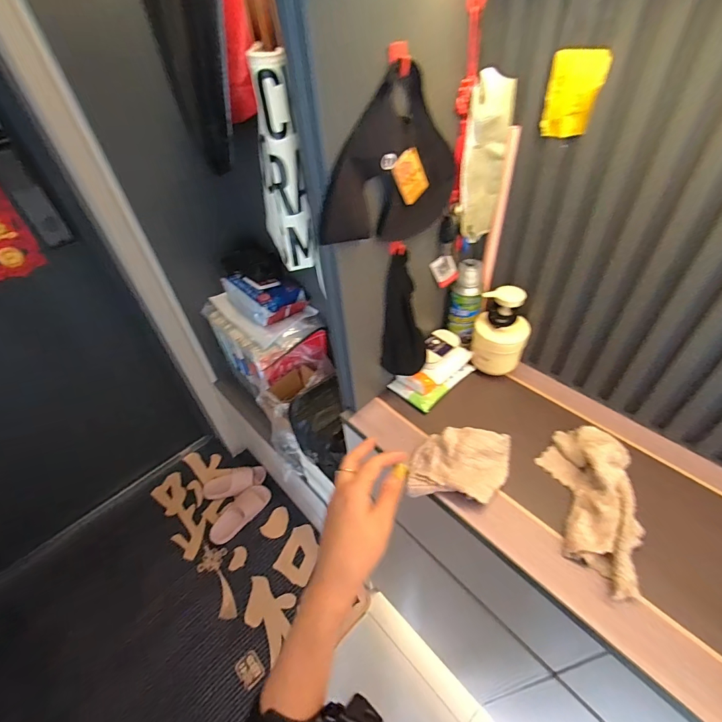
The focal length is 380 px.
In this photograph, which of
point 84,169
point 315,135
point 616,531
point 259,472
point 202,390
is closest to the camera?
point 315,135

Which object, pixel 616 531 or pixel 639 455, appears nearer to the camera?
pixel 616 531

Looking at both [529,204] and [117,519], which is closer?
[529,204]

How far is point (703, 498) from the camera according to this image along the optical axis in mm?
460

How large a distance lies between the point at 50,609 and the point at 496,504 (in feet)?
5.303

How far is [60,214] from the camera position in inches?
39.11

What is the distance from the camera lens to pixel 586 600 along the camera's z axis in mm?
391

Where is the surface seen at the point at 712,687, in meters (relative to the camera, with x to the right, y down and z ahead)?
(0.316, 0.293, 0.339)

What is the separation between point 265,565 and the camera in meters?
1.341

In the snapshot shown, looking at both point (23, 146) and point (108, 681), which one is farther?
point (108, 681)

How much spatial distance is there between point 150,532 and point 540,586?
1.498 metres

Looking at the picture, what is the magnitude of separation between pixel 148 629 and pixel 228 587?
0.913 ft

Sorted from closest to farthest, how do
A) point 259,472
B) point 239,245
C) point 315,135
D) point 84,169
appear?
point 315,135 → point 84,169 → point 239,245 → point 259,472

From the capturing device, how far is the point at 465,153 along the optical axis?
43.7 centimetres

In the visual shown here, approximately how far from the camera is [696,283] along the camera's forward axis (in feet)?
1.330

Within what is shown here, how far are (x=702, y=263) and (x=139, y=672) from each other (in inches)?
67.21

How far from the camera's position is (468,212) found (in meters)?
0.481

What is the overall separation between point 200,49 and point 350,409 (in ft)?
2.069

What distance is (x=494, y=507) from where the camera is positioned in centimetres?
45.8

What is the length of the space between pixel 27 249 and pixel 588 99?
1.258 metres

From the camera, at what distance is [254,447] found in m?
1.635

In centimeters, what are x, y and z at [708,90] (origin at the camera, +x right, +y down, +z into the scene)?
(29.5, -23.0, 32.2)

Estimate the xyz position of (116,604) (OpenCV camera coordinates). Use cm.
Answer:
(-84.5, 84.3, 130.8)
